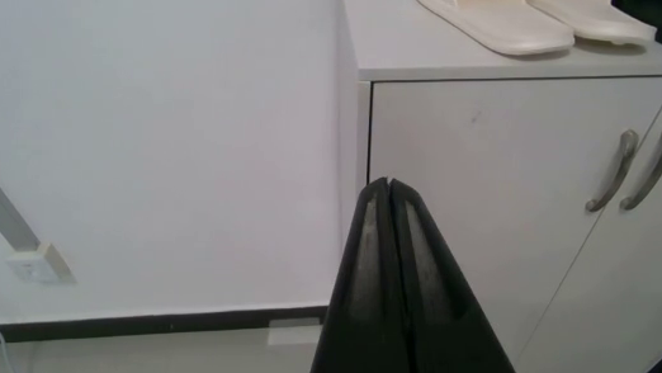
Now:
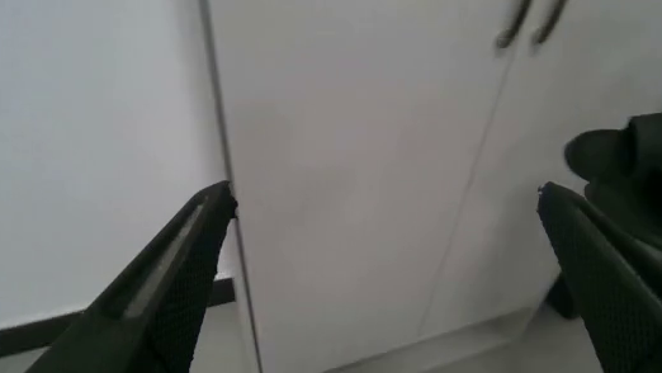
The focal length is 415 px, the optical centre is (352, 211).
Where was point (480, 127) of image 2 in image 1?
[567, 259]
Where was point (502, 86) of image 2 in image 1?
[591, 234]
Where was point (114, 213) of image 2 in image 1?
[267, 248]
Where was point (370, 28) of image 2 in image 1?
[482, 205]
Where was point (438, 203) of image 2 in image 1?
[522, 306]
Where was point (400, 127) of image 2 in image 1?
[496, 259]
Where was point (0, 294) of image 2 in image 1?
[184, 291]
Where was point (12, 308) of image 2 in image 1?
[188, 301]
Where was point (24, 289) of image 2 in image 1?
[198, 290]
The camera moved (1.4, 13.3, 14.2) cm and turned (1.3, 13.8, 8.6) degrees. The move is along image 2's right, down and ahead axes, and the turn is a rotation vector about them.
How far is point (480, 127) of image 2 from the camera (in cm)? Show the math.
Match in image 1: (567, 259)
Lens distortion: small
Without the rotation = (567, 259) rotated by (-1.3, -13.8, -8.6) degrees = (458, 241)
Parallax in y = 241 - 127 = 114 px
Pixels from centre = 241 - 211 = 30 px
Depth = (focal length · move down - pixels from centre · move ahead) / parallax = (415 · 13.3 - 30 · 14.2) / 114 = (5519.5 - 426) / 114 = 5093.5 / 114 = 44.7 cm
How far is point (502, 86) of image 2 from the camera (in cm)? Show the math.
Match in image 1: (591, 234)
Lens distortion: small
Without the rotation = (591, 234) rotated by (-1.3, -13.8, -8.6) degrees = (474, 215)
Parallax in y = 215 - 86 = 129 px
Pixels from centre = 215 - 211 = 4 px
Depth = (focal length · move down - pixels from centre · move ahead) / parallax = (415 · 13.3 - 4 · 14.2) / 129 = (5519.5 - 56.8) / 129 = 5462.7 / 129 = 42.3 cm
